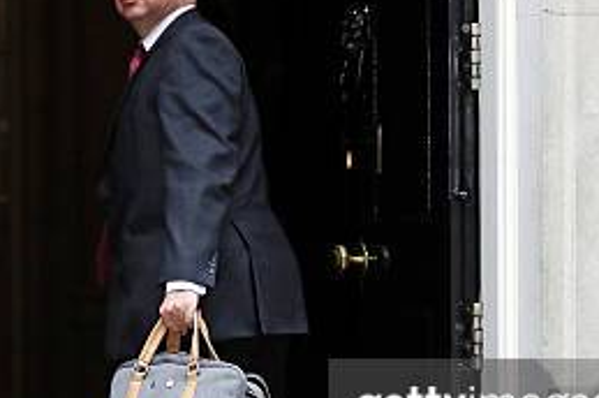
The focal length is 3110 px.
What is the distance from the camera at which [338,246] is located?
9.12m

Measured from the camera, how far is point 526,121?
811cm

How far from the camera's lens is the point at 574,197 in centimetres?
800

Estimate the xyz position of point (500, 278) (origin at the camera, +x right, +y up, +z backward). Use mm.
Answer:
(525, -208, -8143)

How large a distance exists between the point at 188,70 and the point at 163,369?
84 centimetres

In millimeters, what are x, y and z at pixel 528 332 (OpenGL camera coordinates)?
(592, -344, -8072)

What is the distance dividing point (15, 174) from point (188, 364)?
577 cm

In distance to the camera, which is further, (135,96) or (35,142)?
(35,142)

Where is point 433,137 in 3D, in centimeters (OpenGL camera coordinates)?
(36, 17, -843)

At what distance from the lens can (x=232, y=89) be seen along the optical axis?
7956 mm

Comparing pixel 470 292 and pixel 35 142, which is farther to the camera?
pixel 35 142

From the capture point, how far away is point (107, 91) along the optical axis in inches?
510

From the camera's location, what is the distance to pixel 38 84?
42.9ft

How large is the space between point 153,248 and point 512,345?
0.98 m

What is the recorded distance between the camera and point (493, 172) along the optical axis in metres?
8.20

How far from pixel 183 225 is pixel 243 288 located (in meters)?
0.30

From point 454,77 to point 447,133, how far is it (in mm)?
151

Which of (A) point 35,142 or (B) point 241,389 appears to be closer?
(B) point 241,389

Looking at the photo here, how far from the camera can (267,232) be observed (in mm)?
8001

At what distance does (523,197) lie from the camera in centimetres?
811

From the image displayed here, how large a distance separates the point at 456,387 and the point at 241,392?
1.01m
